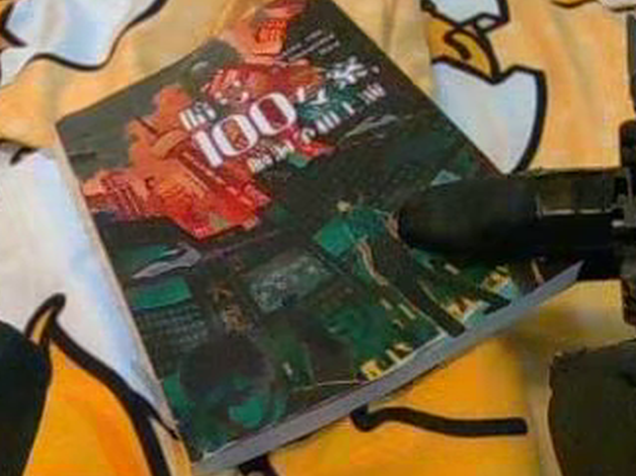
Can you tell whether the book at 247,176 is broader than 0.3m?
No.

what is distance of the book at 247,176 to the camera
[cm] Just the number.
32.5

